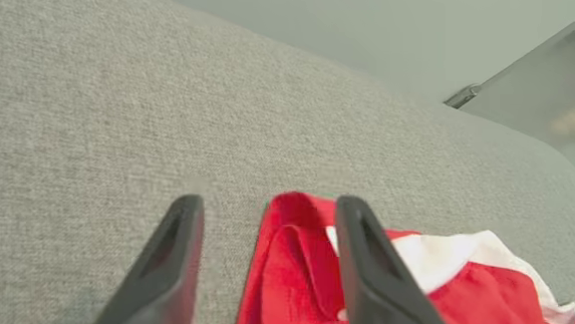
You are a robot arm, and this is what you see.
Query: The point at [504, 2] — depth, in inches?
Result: around 27.3in
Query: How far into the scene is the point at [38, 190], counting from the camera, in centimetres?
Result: around 13.6cm
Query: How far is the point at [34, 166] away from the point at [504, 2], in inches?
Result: around 27.5in
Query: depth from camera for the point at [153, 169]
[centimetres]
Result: around 16.9cm
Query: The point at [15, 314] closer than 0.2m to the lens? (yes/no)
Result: yes
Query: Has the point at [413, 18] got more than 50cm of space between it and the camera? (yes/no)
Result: yes
